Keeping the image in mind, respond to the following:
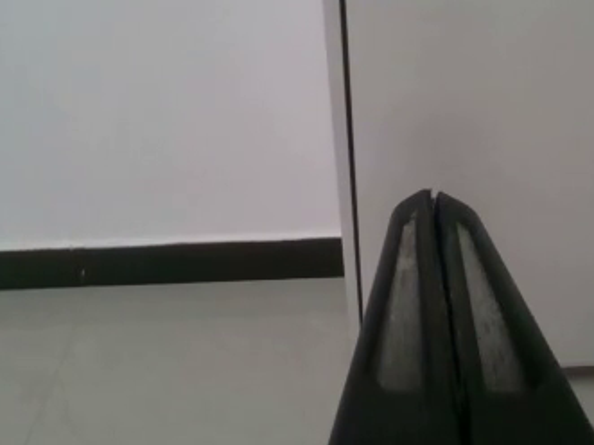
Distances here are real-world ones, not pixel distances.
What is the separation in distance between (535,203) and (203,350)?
0.470m

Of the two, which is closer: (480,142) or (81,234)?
(480,142)

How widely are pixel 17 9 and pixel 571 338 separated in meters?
0.583

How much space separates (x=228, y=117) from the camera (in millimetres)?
651

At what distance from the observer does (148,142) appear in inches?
26.74

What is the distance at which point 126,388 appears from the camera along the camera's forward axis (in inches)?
27.63

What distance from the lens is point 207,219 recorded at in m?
0.745

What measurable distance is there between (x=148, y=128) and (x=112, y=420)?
320 mm

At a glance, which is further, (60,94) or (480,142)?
(60,94)

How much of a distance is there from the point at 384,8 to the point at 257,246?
1.613 feet

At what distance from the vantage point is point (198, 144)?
2.212 ft

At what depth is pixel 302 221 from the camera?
737mm

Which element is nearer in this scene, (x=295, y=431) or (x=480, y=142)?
(x=480, y=142)

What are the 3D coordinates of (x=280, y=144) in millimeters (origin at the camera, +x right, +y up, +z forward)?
(-15, 86, 668)

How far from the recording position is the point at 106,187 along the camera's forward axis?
0.722 m

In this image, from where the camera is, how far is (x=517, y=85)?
1.055 feet

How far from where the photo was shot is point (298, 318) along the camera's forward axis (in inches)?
29.16

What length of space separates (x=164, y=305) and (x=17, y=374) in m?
0.178

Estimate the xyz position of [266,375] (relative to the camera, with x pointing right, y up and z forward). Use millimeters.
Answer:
(-33, -177, 689)

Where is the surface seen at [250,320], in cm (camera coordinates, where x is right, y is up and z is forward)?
(-5.5, -12.2, 74.9)

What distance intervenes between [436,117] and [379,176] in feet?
0.172
